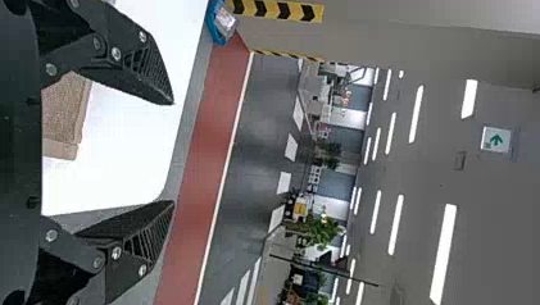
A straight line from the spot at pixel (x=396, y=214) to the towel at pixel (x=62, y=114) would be 20 ft long.
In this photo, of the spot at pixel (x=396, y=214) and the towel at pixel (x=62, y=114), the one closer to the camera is the towel at pixel (x=62, y=114).
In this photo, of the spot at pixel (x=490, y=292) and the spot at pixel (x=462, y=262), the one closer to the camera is the spot at pixel (x=490, y=292).
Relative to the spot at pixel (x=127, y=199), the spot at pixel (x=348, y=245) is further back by 38 ft.
